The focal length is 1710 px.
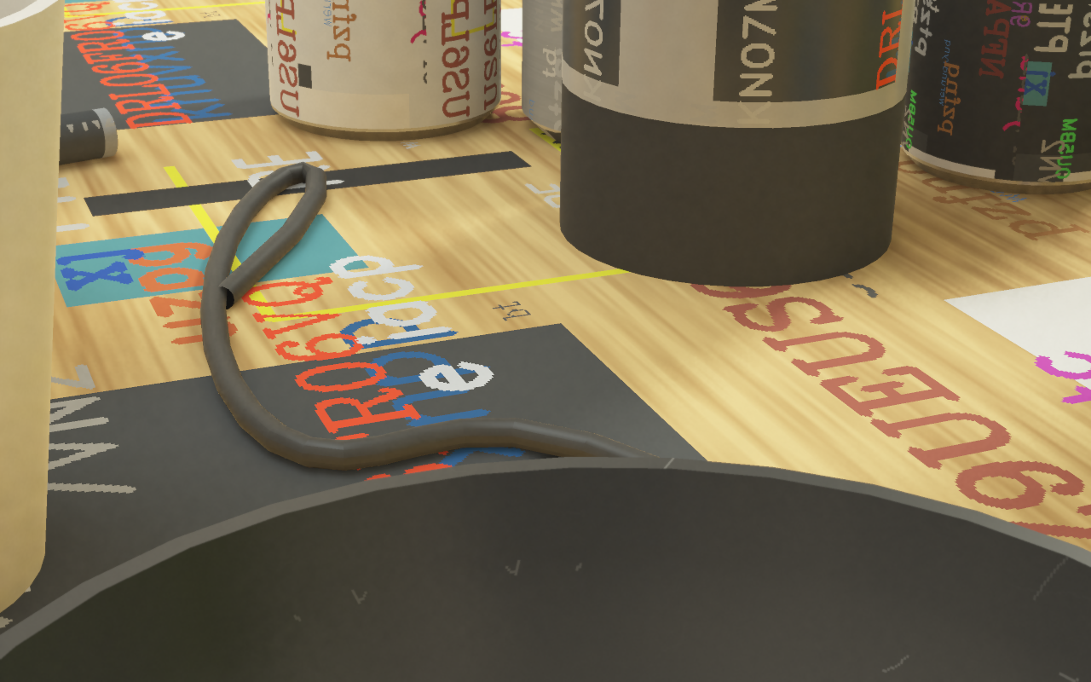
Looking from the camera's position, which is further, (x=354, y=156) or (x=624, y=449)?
(x=354, y=156)

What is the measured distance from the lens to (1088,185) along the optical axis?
484 mm

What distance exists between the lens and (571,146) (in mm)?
432

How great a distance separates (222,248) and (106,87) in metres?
0.183

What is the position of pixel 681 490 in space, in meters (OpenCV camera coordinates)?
(0.017, 0.019, 0.219)

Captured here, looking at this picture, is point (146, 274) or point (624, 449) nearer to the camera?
point (624, 449)

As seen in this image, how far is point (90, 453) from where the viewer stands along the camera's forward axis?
33.1cm

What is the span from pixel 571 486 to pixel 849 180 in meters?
0.214

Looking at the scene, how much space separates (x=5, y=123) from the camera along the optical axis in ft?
0.799

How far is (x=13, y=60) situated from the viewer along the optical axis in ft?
0.791

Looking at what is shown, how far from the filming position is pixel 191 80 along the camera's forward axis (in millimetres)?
586

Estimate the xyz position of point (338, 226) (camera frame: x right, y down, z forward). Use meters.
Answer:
(-0.055, -0.030, 0.452)

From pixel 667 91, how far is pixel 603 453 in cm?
11.2

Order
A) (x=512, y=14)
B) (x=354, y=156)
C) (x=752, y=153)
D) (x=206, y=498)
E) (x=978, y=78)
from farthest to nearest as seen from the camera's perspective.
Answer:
(x=512, y=14) → (x=354, y=156) → (x=978, y=78) → (x=752, y=153) → (x=206, y=498)

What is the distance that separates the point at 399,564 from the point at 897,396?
6.78 inches

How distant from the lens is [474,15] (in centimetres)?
51.8

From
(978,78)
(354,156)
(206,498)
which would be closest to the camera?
(206,498)

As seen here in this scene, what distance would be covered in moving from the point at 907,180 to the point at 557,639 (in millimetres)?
305

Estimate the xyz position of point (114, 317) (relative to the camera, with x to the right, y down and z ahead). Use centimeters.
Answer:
(-9.9, -0.5, 39.3)

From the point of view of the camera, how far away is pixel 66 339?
1.251 feet

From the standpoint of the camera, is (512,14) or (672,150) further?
(512,14)

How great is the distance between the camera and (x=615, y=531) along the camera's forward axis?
22.0 centimetres
